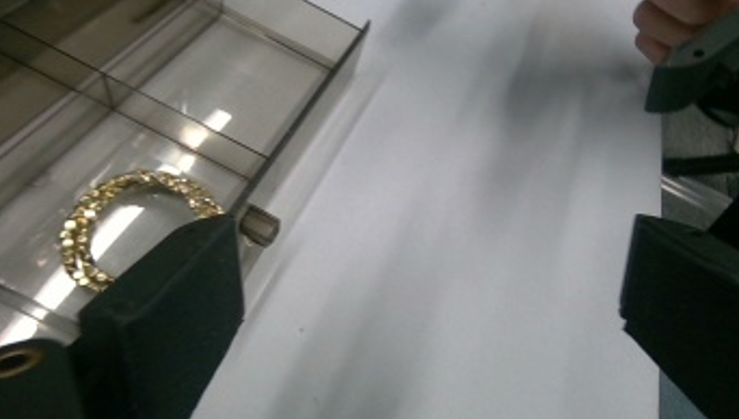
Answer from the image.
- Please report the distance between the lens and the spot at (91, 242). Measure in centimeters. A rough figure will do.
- approximately 15 centimeters
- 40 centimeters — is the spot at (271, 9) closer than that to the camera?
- yes
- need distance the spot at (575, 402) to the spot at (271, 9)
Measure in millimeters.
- approximately 201 millimeters
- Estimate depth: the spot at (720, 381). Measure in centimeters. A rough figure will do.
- approximately 7 centimeters
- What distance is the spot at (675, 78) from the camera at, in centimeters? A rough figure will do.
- approximately 14 centimeters
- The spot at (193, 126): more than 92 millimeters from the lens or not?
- yes
